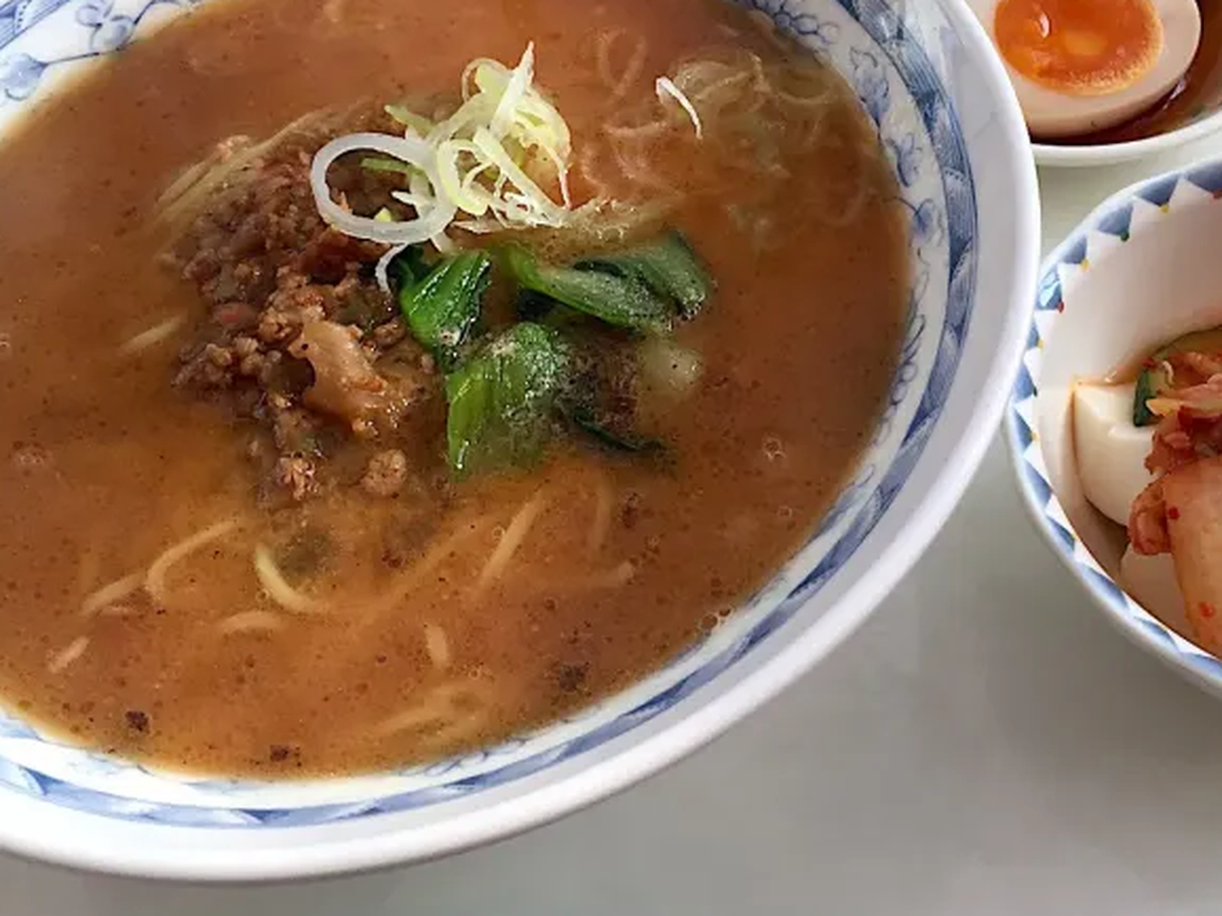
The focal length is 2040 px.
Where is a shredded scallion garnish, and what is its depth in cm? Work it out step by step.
Pixel: (463, 163)
Opposite edges: (323, 216), (566, 125)
Size in pixels = √((566 - 323)² + (216 - 125)²) = 259 px
Real size ≈ 4.3 cm
Depth = focal length × real size / size in pixels = 2040 × 4.3 / 259 = 33.9 cm
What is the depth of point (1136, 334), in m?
0.371
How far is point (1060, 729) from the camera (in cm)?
32.3
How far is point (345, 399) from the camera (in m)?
0.317
